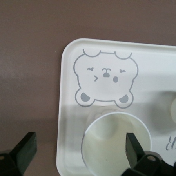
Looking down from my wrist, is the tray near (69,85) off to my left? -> yes
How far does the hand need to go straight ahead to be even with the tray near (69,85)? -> 7.5 cm
